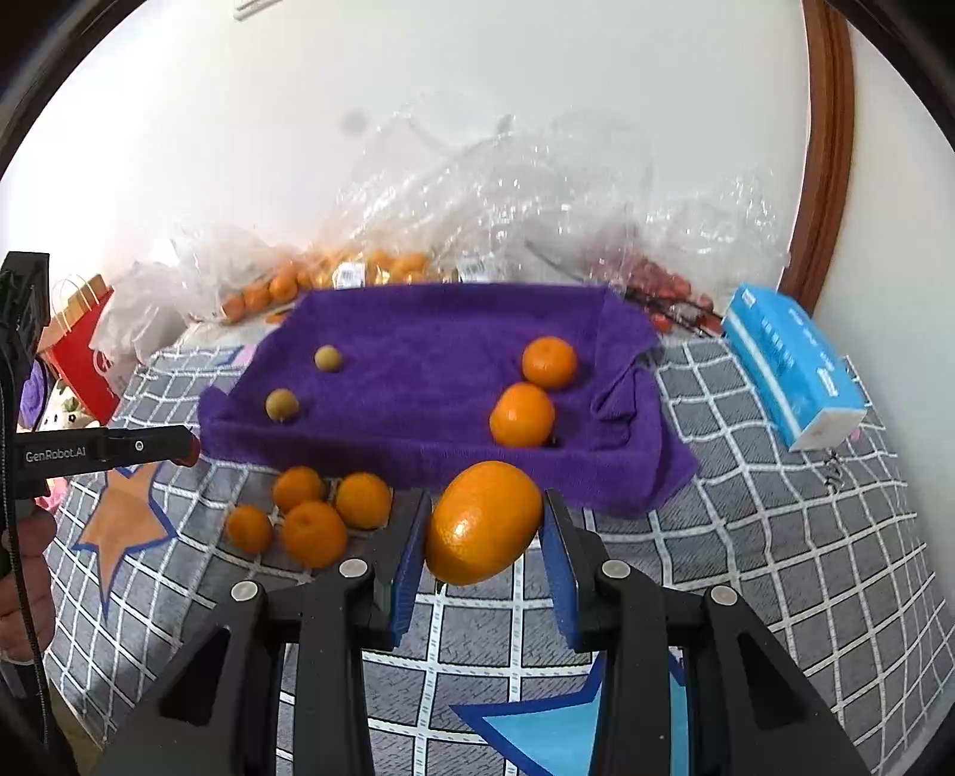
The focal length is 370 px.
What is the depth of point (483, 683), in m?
0.146
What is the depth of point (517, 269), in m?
0.352
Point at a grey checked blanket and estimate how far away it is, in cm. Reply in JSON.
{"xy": [774, 516], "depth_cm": 18.0}
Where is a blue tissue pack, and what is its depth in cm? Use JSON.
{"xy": [800, 389], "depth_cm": 20.4}
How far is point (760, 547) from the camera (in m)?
0.170
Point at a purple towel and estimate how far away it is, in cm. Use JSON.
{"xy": [433, 357], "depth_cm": 32.3}
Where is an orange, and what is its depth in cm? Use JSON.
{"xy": [485, 518], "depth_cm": 10.0}
